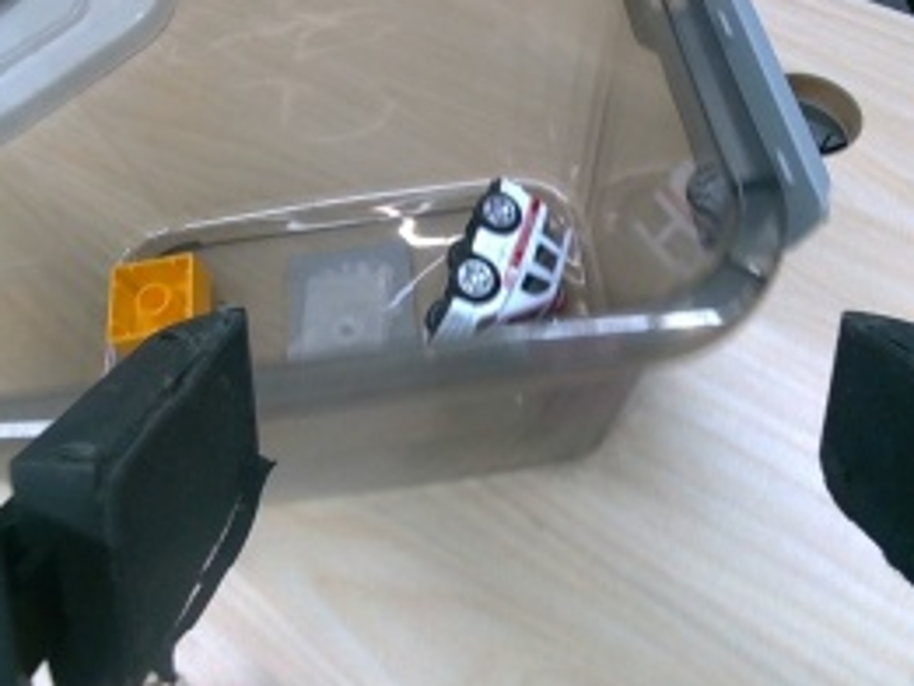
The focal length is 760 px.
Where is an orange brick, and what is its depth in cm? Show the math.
Position in the image: (155, 299)
Edges: (110, 315), (204, 267)
Apparent size = sqrt((204 - 110)^2 + (315 - 267)^2) = 106 px
Physical size: about 3.8 cm
Distance = focal length * physical size / apparent size = 760 * 3.8 / 106 = 27.2 cm
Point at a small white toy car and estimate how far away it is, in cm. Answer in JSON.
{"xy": [509, 260], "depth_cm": 26.1}
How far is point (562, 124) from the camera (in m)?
0.298
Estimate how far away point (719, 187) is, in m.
0.169
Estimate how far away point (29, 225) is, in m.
0.334
